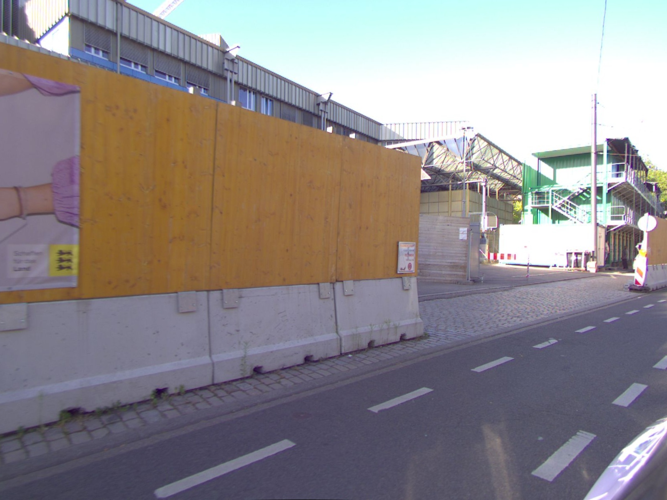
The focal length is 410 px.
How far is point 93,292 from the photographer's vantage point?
145 inches

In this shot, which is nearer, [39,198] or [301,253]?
[39,198]

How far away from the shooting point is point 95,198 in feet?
12.0

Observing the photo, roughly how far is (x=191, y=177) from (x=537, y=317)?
8.36 metres

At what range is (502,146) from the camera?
32.8 m

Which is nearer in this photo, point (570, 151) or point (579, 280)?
point (579, 280)

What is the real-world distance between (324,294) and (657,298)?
1331 centimetres

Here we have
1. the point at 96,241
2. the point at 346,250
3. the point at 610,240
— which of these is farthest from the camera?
the point at 610,240

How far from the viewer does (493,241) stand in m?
34.6

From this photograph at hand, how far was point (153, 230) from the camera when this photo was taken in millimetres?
4047

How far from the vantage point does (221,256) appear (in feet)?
15.2

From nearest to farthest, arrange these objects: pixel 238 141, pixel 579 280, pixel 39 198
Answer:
pixel 39 198 → pixel 238 141 → pixel 579 280

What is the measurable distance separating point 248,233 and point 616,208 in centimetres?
3448

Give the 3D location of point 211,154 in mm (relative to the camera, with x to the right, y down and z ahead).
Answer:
(-1333, -1001, 4407)

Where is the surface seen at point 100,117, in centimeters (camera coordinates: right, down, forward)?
(-213, -116, 362)

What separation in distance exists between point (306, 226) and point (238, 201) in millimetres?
1100

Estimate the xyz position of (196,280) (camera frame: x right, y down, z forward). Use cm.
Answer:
(-148, 32, 438)

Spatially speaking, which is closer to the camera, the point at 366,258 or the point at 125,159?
the point at 125,159

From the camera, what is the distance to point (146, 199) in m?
3.97

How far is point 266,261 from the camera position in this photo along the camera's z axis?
5078mm

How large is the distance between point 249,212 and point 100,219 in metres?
1.64

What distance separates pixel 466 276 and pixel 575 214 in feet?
67.2

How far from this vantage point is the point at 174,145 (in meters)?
4.11
